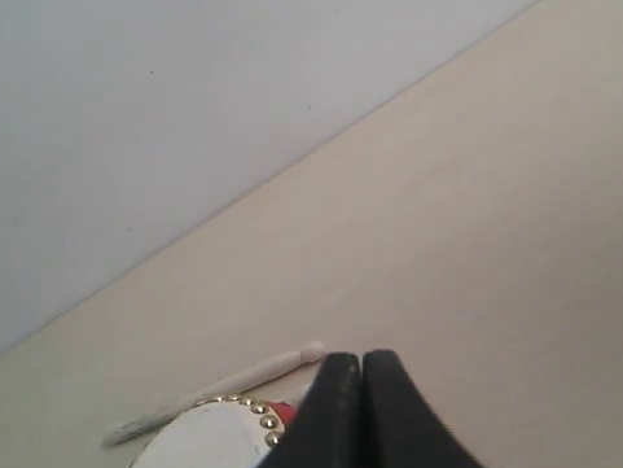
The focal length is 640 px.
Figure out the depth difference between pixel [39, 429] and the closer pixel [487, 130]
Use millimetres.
133 mm

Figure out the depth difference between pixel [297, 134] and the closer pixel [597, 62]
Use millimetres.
159 mm

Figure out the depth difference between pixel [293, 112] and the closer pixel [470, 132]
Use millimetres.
100 mm

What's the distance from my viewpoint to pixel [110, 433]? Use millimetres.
566 mm

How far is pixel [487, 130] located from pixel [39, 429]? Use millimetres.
508 mm

